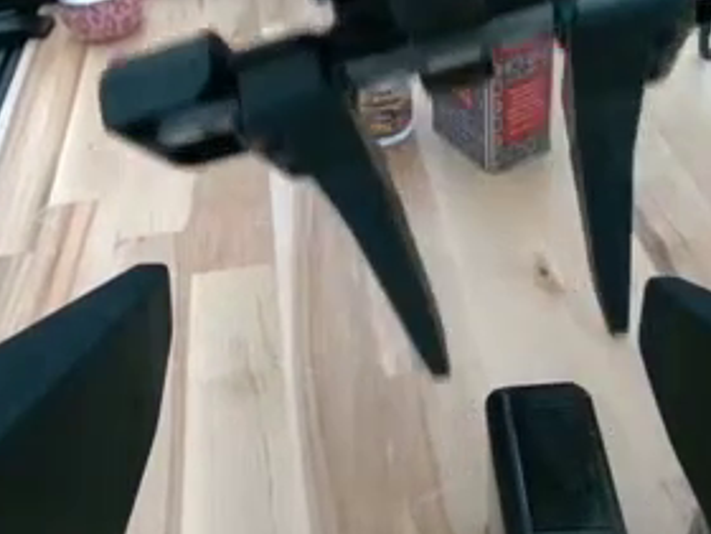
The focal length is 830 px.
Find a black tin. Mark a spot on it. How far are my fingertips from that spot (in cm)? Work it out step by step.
Where the fingertips would meet: pixel (414, 307), depth ≈ 10.9 cm
Black tin: pixel (557, 481), depth ≈ 22.6 cm
Forward = object depth − fingertip depth = 22.6 − 10.9 = 11.7 cm
Right of the fingertips ≈ 5.1 cm
Down from the fingertips ≈ 6.8 cm
Distance = √(forward² + right² + down²) = √(11.7² + 5.1² + 6.8²) = 14.5 cm
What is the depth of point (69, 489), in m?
0.075
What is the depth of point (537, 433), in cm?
23.8
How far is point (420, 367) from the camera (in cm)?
36.0
